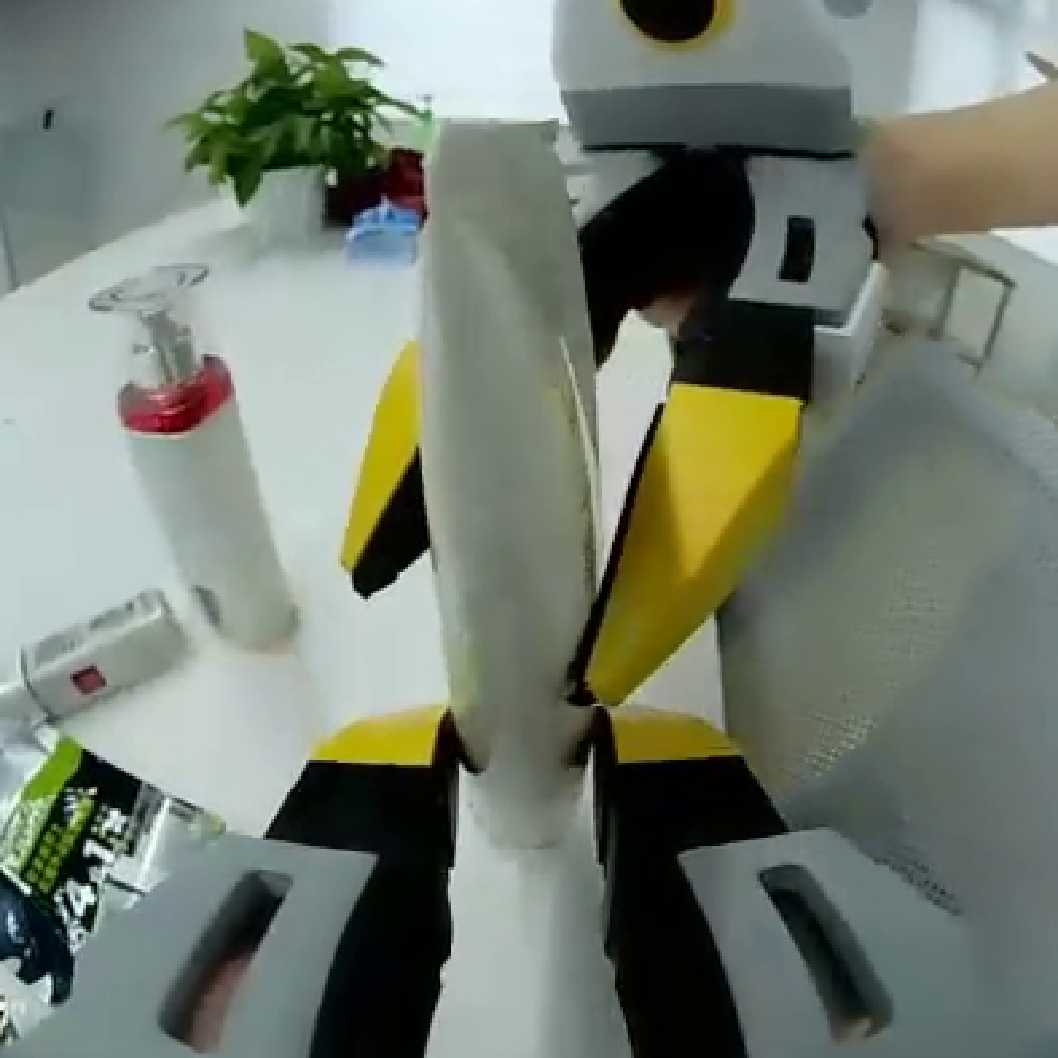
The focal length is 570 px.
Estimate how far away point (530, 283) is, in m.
0.07
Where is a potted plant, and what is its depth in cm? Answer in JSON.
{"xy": [299, 124], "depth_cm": 67.4}
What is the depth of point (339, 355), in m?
0.48
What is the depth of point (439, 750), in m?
0.09
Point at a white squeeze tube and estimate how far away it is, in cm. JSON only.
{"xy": [508, 347], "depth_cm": 6.9}
